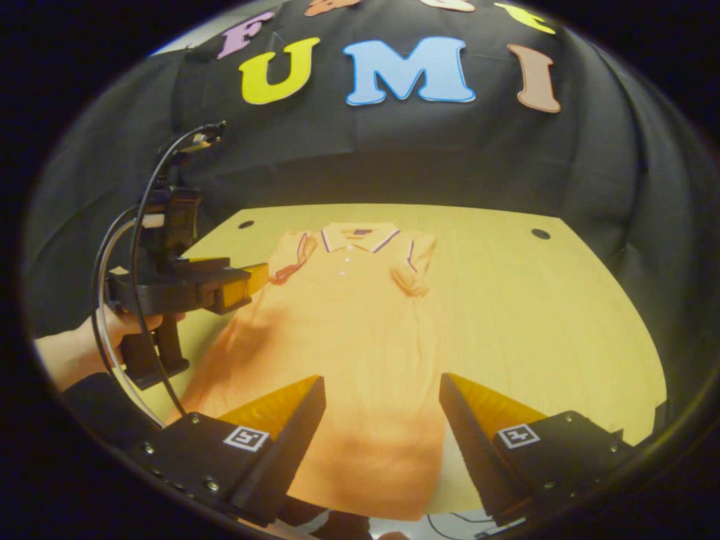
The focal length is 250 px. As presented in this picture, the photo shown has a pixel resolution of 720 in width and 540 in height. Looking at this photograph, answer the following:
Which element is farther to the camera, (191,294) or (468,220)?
(468,220)

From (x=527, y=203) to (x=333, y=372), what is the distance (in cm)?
70.0

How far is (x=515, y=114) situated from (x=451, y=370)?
2.314 feet

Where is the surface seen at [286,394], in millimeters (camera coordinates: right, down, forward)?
(-43, 78, 114)

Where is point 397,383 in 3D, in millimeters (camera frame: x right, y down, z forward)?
(38, 135, 224)

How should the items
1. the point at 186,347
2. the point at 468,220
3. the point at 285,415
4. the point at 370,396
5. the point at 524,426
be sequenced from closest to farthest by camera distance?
the point at 524,426 → the point at 285,415 → the point at 370,396 → the point at 186,347 → the point at 468,220

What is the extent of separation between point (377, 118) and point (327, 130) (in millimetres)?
148

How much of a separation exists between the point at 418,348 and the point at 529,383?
0.144m

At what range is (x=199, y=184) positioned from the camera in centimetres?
77.8

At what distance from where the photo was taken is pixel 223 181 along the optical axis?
2.450ft

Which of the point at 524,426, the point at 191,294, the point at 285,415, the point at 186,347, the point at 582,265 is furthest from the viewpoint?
the point at 582,265

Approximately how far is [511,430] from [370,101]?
0.741 metres

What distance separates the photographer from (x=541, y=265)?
357 mm

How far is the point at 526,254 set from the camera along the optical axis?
393mm

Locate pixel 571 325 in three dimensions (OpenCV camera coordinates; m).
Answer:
(0.303, 0.089, 0.237)

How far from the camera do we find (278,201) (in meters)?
0.746

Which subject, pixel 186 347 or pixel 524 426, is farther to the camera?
pixel 186 347

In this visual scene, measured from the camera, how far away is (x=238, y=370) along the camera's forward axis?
0.242m

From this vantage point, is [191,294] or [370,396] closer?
[191,294]

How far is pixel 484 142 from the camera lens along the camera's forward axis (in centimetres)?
49.2

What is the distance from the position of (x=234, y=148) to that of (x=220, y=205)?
0.270m

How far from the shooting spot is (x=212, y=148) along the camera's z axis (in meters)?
0.670

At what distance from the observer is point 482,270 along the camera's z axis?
0.369 metres
